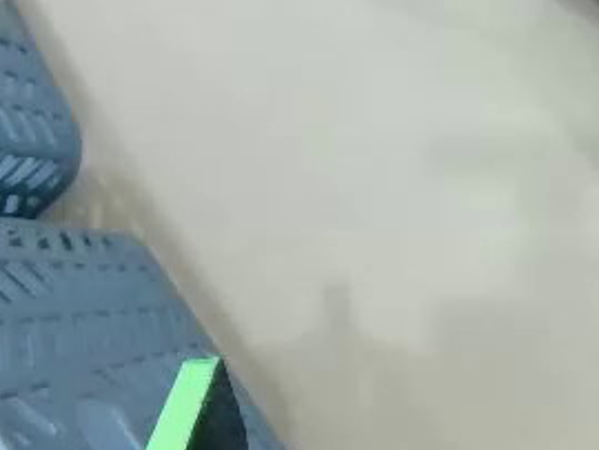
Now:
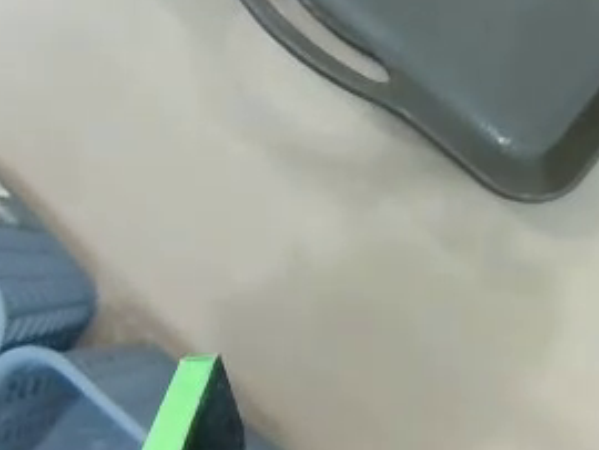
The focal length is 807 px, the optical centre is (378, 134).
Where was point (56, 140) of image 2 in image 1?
out of view
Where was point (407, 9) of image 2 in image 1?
out of view
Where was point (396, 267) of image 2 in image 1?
[524, 204]
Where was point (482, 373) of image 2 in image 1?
out of view
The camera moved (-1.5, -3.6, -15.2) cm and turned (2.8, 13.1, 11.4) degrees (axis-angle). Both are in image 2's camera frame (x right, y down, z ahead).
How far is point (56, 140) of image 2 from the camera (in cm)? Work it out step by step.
In image 1: out of view, so can't triangulate
Depth by eye ~ 40.9 cm
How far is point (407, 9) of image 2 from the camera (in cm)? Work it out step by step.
In image 1: out of view, so can't triangulate
Depth by eye ~ 40.7 cm
